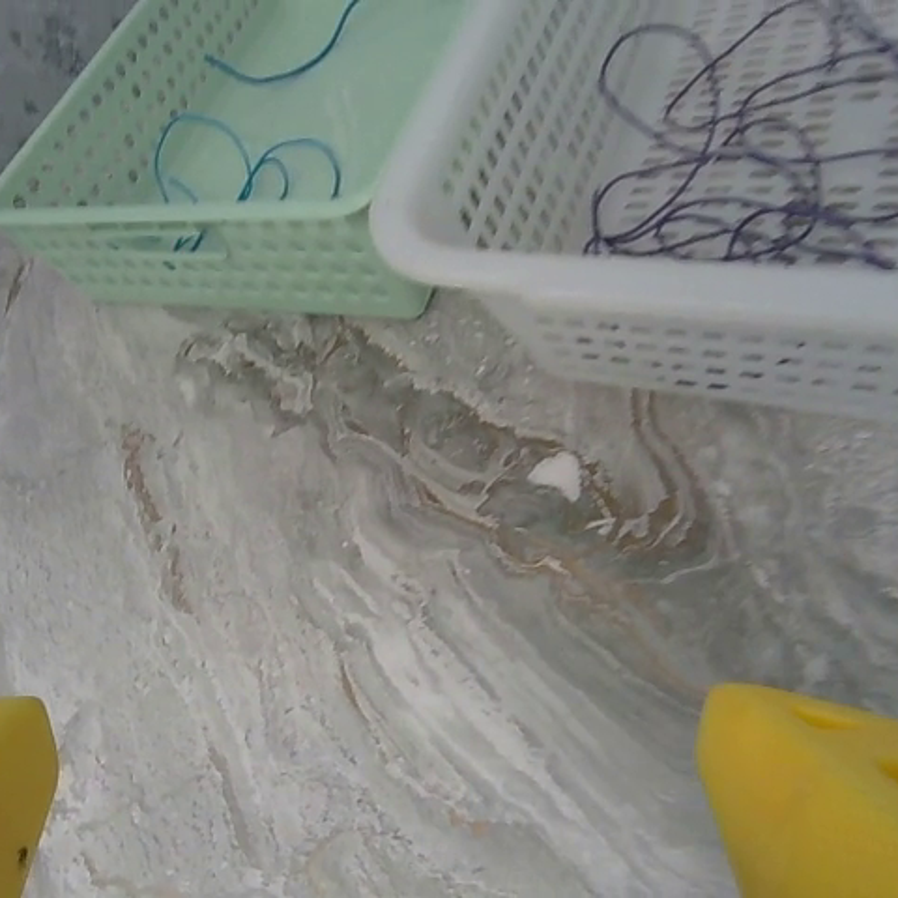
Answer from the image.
- camera view, up or down, to get the fingers pointed at the white basket seen at (507, 148)
= up
- please estimate depth for the teal basket seen at (113, 223)
(Unit: cm) Just the number.
= 34.7
- What's the left-right and up-down distance between where the gripper is pointing and the teal basket seen at (113, 223) (cm)?
= 12.1 to the left, 2.2 up
- how far is the white basket seen at (507, 148) off the gripper centerline, left or right (cm)?
= 5.4 to the right
